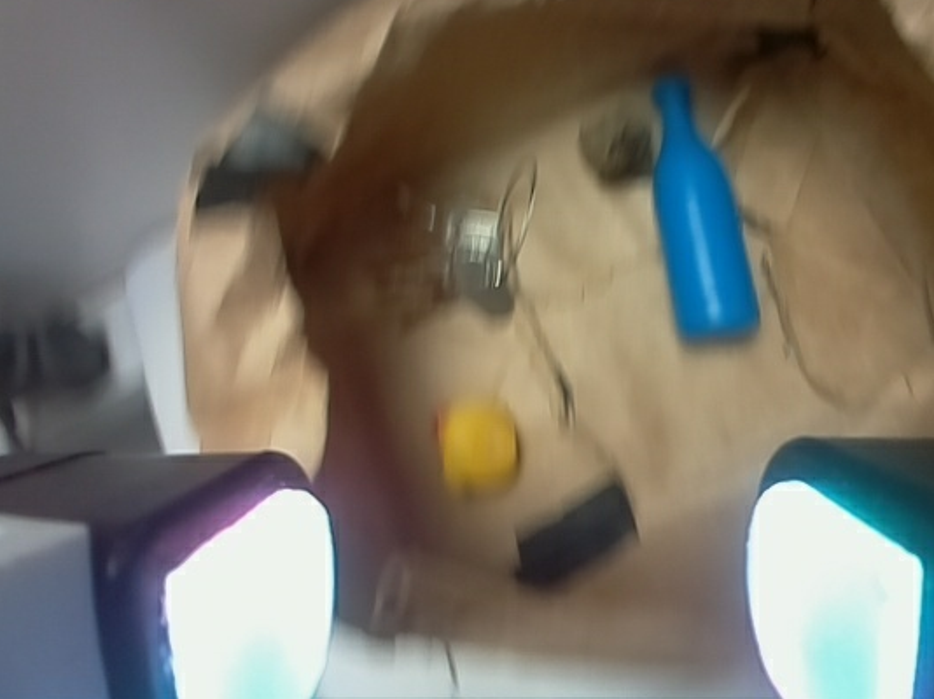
Cropping away the upper part of the picture bit by bit, which of the yellow duck or the keys at pixel (x=478, y=238) is the last to remain? Answer: the yellow duck
With pixel rows counted downward from the top edge, which has the larger row number, the keys at pixel (x=478, y=238) or the yellow duck? Answer: the yellow duck
